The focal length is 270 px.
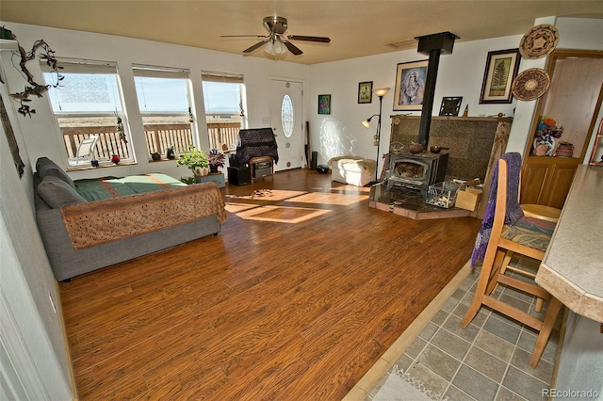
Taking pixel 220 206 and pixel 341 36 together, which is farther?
pixel 341 36

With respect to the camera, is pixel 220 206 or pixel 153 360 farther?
pixel 220 206

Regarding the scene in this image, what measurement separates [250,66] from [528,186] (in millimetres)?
5213

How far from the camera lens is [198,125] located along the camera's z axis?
16.5 feet

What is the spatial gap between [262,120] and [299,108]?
1124 mm

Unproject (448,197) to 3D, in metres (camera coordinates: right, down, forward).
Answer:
(2.04, -0.05, 3.71)

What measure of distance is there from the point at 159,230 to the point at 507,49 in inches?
202

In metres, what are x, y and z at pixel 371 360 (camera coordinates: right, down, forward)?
(0.42, 0.95, 1.58)

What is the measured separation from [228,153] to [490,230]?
491 cm

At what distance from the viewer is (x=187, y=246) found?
9.57 ft

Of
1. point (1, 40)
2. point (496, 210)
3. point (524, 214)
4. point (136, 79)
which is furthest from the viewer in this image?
point (136, 79)

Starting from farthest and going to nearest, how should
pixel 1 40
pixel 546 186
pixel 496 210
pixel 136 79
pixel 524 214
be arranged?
pixel 136 79
pixel 546 186
pixel 1 40
pixel 524 214
pixel 496 210

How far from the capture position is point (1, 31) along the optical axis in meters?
2.42

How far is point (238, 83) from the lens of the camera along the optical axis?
5.48m

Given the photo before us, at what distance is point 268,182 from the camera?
561 centimetres

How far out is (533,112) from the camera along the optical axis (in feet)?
10.7

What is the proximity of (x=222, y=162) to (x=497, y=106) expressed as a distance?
185 inches

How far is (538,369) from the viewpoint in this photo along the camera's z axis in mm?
1487

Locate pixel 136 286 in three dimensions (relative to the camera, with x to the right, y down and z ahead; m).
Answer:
(-1.39, 0.72, 2.23)

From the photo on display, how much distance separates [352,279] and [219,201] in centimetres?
169

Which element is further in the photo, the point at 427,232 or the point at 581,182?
the point at 427,232

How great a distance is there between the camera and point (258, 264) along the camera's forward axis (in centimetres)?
256

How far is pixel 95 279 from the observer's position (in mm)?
2326
